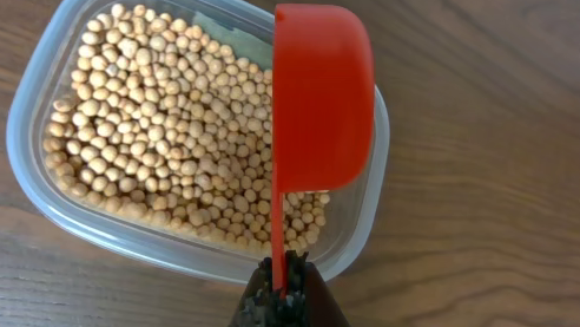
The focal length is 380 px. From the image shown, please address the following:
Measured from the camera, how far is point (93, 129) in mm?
159

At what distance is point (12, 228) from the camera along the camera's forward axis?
189mm

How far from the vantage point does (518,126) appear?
1.148ft

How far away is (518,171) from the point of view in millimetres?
343

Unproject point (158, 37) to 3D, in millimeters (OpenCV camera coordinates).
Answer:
(-60, -57, 170)

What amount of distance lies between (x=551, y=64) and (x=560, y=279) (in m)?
0.20

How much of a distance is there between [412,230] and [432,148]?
68 millimetres

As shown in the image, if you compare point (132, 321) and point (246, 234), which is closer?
point (246, 234)

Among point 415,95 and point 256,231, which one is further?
point 415,95

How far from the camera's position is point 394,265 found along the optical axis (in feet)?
0.92

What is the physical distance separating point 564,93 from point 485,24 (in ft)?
0.38

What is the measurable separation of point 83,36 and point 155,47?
3.0cm

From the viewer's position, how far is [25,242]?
0.625 ft

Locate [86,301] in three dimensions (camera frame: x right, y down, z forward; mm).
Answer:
(-108, 74, 199)

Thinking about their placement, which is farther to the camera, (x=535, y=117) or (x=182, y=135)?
(x=535, y=117)

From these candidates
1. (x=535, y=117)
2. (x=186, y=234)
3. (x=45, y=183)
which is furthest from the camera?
(x=535, y=117)

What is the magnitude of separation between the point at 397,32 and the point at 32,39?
0.827 feet

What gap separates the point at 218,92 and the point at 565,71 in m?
0.37

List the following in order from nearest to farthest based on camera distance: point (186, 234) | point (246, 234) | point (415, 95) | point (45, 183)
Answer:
point (45, 183) < point (186, 234) < point (246, 234) < point (415, 95)

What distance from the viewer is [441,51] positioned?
322 mm

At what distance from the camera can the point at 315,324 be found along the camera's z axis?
66mm

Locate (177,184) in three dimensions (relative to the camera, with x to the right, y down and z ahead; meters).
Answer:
(-0.052, 0.010, 0.175)

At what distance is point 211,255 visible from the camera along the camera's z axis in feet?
0.53
